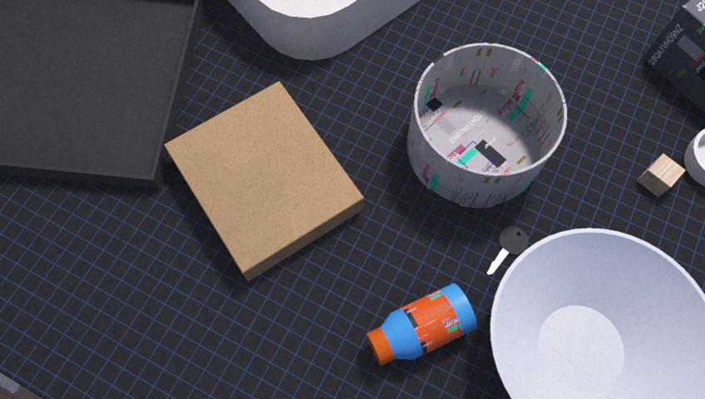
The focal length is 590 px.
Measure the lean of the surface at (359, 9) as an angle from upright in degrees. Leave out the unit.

0

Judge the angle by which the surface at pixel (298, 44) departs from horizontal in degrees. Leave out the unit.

90

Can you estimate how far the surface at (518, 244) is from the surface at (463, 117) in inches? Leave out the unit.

5.7

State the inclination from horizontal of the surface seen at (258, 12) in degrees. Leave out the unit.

90

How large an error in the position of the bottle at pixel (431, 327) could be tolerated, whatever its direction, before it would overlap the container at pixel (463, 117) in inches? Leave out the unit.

3.4

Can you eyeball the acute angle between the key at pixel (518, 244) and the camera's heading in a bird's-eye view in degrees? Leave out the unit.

40

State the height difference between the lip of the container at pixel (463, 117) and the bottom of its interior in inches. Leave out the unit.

2.9

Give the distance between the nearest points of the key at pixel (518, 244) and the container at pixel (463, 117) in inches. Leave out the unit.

1.0

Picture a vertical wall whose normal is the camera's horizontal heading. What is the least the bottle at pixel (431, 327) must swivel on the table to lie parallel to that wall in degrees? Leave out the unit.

25

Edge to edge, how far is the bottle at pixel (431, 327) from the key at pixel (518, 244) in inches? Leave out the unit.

1.6

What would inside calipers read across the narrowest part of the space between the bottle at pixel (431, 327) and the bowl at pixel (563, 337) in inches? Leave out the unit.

0.8

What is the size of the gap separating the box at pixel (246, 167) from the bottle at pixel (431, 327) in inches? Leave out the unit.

4.0

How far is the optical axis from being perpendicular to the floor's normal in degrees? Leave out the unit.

68

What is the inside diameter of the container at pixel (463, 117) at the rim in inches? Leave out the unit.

5.3

